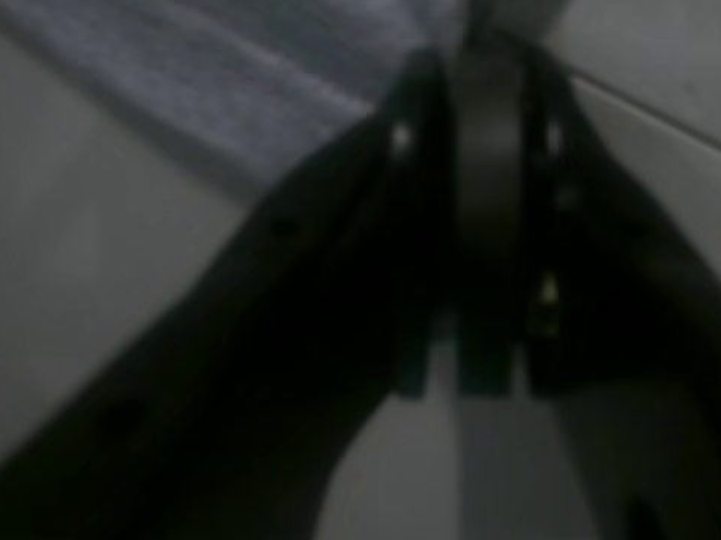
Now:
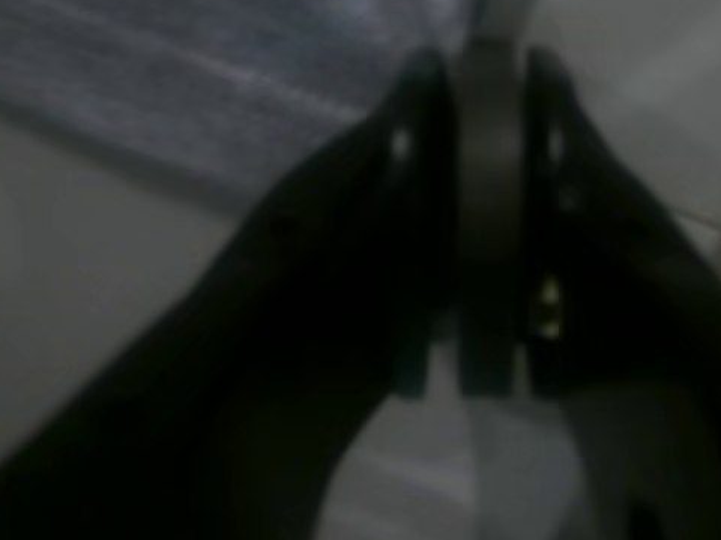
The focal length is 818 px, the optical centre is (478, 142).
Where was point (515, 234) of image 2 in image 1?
on the gripper
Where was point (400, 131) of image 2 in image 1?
on the gripper
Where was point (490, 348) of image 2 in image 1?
on the gripper
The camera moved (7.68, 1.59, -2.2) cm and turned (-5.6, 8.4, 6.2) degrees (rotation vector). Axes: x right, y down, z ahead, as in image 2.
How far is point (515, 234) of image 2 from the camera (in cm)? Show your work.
Match in image 1: it moves with the camera, so can't triangulate
Depth ≈ 9.5 cm
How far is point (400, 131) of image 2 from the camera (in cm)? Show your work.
Match in image 1: it moves with the camera, so can't triangulate
Depth ≈ 9.4 cm
